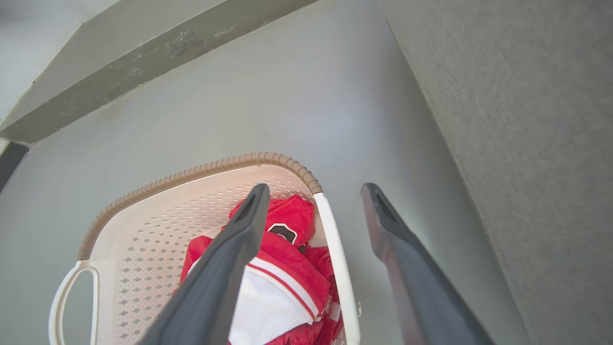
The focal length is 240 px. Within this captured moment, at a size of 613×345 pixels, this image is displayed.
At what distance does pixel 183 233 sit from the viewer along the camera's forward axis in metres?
0.31

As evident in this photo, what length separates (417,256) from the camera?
70 millimetres

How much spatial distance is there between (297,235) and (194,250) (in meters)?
0.13

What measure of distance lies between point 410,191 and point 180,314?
293 millimetres

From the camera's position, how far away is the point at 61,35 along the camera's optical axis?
56.6 cm

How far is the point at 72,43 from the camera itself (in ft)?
1.91

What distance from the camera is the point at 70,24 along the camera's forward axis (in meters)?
0.57

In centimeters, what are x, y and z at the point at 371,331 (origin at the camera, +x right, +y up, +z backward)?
(7.4, -18.0, -25.7)

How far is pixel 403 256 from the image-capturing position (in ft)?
0.23

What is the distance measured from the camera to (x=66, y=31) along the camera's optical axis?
1.880ft

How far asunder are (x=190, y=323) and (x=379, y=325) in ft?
0.89

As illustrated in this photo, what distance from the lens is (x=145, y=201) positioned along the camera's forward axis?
26.5cm

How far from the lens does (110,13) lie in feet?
1.98

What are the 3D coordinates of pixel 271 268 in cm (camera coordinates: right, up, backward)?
(-3.2, -9.1, -21.9)

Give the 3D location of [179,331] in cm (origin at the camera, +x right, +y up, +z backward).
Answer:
(-2.9, -3.6, -5.1)
